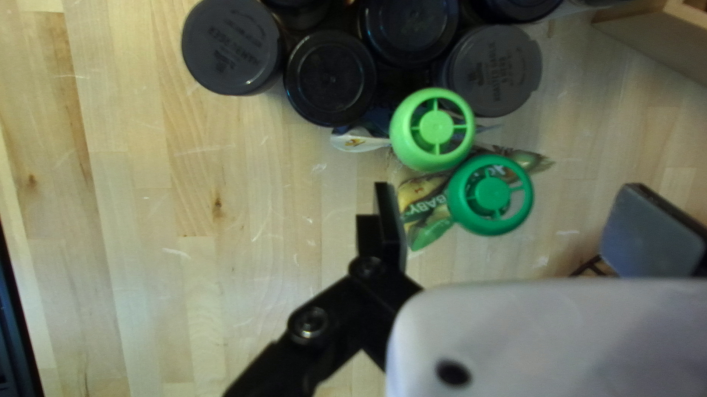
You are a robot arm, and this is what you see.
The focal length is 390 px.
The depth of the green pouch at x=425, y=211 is 196 millimetres.
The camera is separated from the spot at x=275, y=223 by 308 millimetres.
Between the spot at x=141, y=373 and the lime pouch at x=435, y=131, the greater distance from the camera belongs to the spot at x=141, y=373.
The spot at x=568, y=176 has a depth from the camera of 315 millimetres.
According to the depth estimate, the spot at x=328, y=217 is 310 millimetres from the camera.
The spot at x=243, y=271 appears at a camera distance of 318 millimetres.
